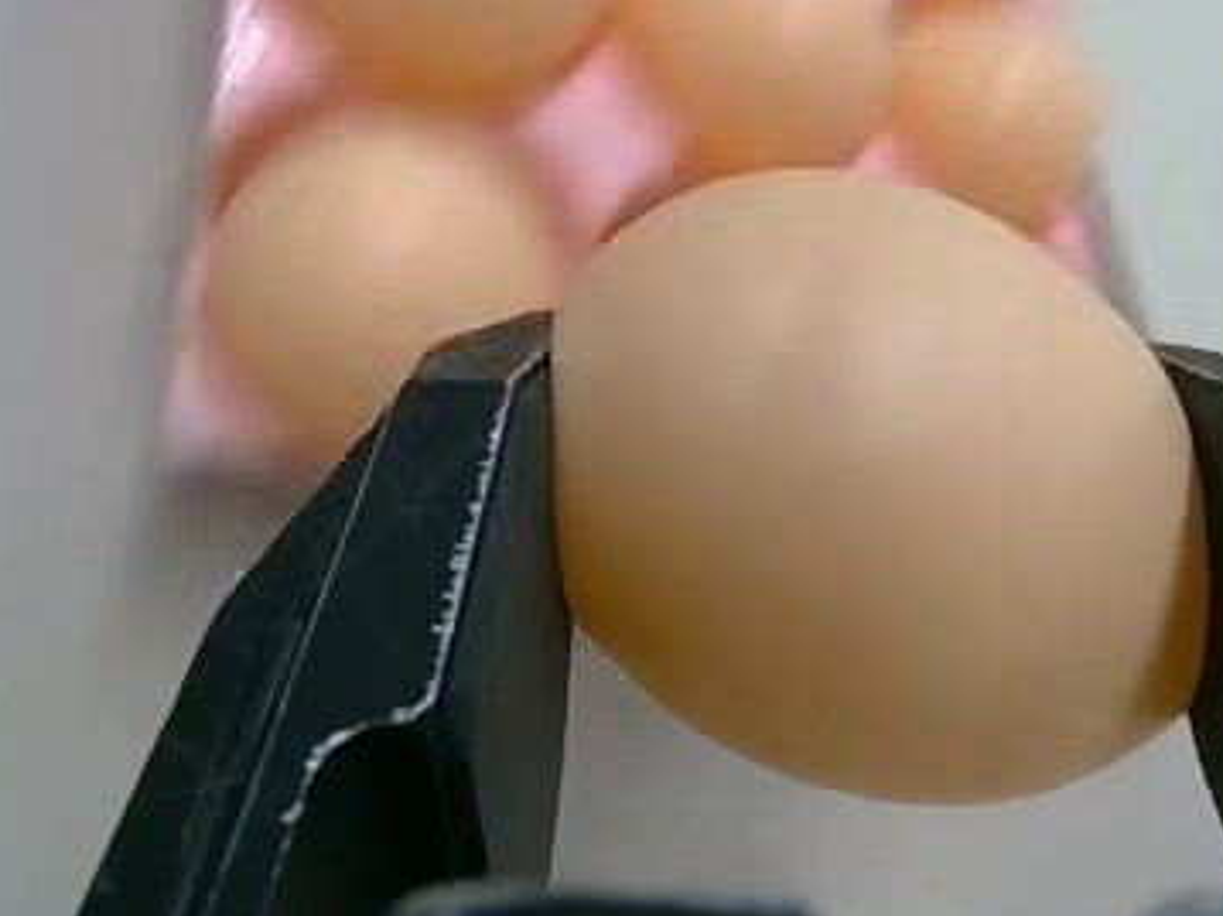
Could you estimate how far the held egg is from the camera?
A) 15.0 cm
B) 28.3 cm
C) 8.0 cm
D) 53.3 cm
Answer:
C) 8.0 cm
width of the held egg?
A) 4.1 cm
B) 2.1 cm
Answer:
A) 4.1 cm
